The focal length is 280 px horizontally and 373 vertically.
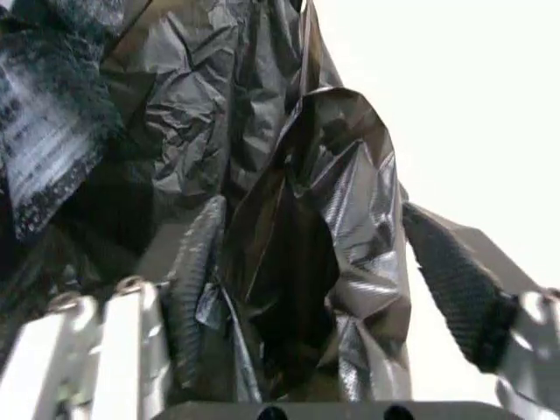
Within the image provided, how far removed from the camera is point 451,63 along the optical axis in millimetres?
260

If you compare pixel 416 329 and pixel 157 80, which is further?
pixel 416 329

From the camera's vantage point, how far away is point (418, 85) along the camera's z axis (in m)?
0.263

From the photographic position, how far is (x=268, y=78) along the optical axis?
0.222 metres

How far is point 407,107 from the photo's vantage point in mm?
265

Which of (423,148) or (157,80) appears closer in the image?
(157,80)

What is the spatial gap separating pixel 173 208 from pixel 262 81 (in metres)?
0.100

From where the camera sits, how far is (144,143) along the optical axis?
211 millimetres

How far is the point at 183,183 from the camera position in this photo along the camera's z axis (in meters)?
0.215

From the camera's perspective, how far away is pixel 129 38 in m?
0.203

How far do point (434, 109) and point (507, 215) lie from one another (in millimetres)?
106

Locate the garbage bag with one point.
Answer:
(337, 219)

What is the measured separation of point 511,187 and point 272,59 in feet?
0.798

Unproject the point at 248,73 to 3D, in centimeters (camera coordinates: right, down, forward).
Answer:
(-2.2, -8.1, 22.1)

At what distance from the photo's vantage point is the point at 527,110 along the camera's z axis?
0.859ft

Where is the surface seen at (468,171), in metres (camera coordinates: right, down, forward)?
(0.182, -0.029, 0.268)

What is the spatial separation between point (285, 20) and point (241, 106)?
0.061 meters
